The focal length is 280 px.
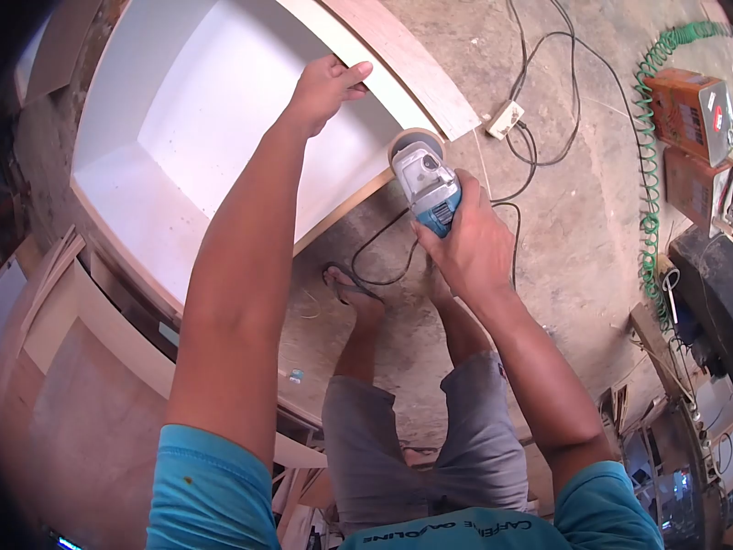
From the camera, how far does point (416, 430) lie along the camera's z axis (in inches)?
62.68

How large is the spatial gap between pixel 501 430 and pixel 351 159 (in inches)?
26.78

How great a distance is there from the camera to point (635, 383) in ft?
3.67

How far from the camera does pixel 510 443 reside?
0.39 m

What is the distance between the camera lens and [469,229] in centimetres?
27.4

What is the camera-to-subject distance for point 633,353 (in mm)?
957

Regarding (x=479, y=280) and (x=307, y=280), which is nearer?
(x=479, y=280)

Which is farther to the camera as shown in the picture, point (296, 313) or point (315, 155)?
point (296, 313)

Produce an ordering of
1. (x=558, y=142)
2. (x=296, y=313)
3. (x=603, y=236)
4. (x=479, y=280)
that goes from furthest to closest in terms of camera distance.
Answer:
(x=296, y=313)
(x=603, y=236)
(x=558, y=142)
(x=479, y=280)

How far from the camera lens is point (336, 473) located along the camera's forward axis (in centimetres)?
48.0

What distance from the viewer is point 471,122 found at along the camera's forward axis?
0.988 ft

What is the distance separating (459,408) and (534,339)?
1.065 feet

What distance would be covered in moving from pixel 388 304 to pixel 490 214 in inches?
28.25

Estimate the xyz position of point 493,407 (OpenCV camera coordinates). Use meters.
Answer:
(0.227, 0.244, 0.436)

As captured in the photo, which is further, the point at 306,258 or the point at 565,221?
the point at 306,258

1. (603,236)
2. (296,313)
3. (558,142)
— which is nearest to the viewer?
(558,142)

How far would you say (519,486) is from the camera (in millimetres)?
346

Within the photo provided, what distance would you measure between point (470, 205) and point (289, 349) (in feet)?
3.60

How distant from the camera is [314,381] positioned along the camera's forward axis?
129.7 cm

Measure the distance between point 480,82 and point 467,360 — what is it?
642mm

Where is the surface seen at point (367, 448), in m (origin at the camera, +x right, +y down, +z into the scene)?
(-0.005, 0.340, 0.479)

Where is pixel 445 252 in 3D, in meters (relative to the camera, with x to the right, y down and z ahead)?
(0.086, -0.024, 0.298)

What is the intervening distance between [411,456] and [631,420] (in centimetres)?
206.7
